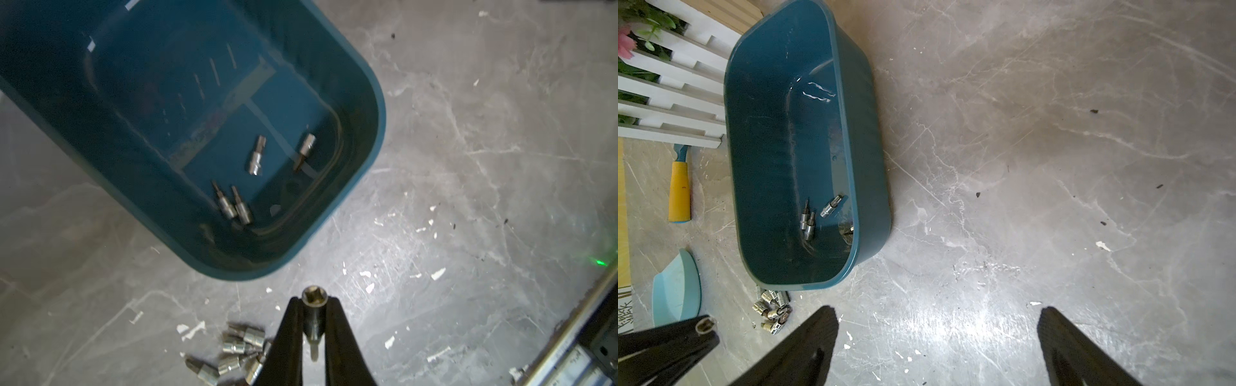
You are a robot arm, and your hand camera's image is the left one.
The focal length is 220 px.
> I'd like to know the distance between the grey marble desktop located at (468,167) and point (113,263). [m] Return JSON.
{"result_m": 0.348}
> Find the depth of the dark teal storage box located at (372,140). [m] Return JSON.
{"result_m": 0.148}
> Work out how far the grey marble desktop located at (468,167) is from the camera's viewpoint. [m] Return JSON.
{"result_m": 0.223}
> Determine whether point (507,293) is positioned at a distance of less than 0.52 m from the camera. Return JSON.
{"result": true}
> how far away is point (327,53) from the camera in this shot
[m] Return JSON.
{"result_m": 0.156}
